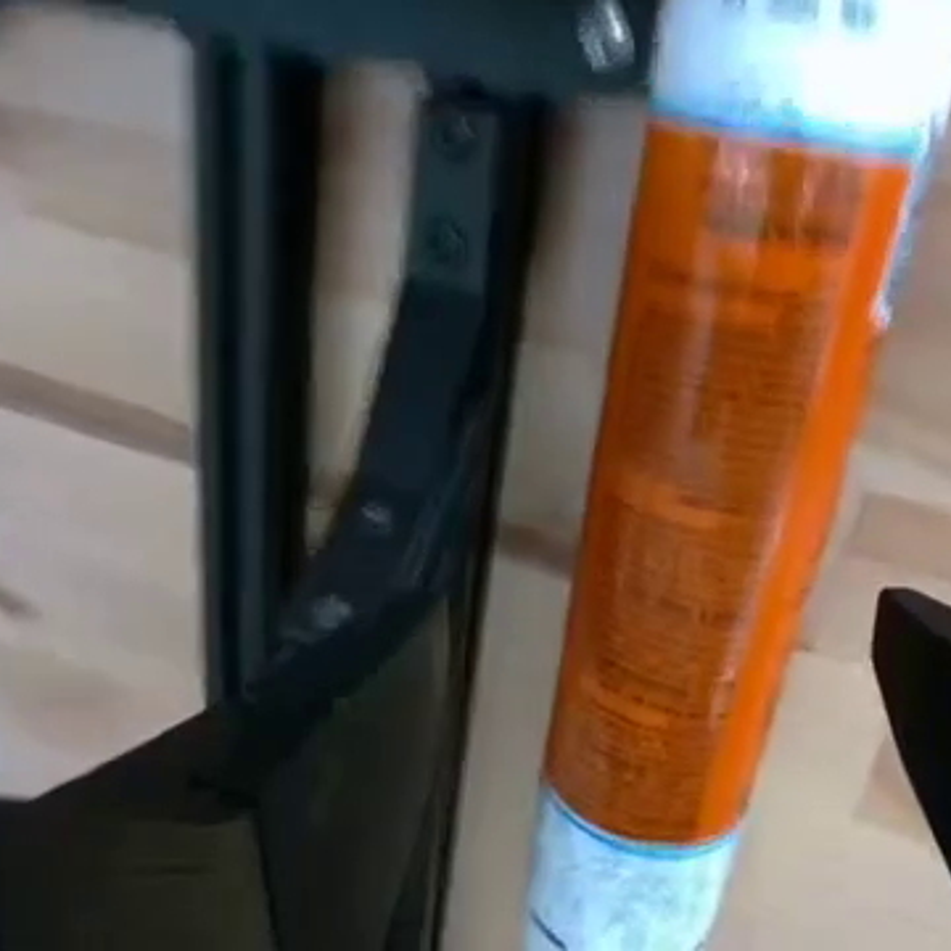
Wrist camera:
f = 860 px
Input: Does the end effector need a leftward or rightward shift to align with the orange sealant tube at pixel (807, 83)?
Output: right
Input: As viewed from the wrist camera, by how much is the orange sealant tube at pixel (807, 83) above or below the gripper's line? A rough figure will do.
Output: up: 7 centimeters
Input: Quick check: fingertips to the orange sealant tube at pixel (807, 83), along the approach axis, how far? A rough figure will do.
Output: 4 centimeters
